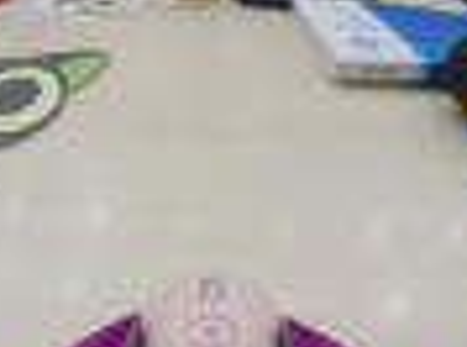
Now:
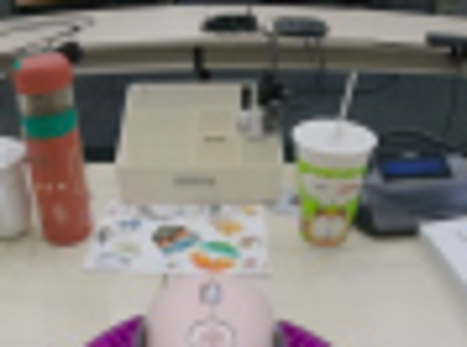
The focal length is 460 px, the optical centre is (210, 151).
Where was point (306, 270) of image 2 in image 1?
[170, 15]
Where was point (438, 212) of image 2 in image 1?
out of view
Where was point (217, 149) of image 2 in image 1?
out of view
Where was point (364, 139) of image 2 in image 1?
out of view
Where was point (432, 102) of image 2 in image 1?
hidden
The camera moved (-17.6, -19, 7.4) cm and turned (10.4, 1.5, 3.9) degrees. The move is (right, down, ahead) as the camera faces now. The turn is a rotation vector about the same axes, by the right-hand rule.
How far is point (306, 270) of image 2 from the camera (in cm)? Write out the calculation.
In image 1: (170, 15)
Lens distortion: too large to triangulate
Depth by eye ≈ 48.4 cm
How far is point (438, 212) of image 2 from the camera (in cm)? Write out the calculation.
In image 1: out of view, so can't triangulate
Depth by eye ≈ 53.1 cm
